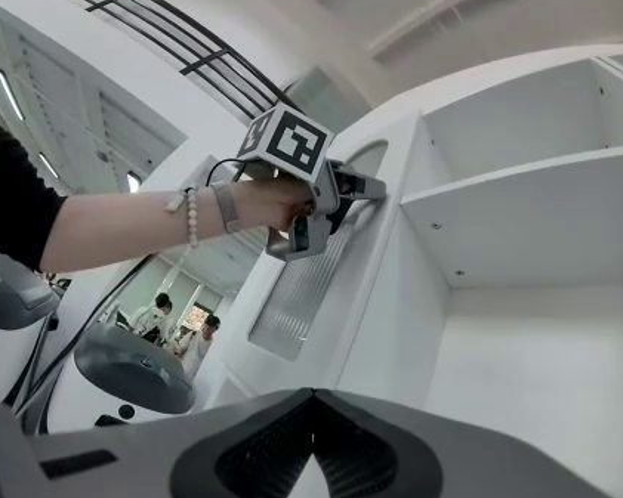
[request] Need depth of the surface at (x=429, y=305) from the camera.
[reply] ~34.0 cm
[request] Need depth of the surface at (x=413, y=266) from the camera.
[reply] ~31.7 cm
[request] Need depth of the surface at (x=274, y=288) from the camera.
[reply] ~42.6 cm
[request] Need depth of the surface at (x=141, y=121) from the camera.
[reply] ~187.0 cm
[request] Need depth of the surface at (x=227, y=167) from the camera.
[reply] ~166.8 cm
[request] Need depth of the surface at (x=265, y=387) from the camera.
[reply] ~24.7 cm
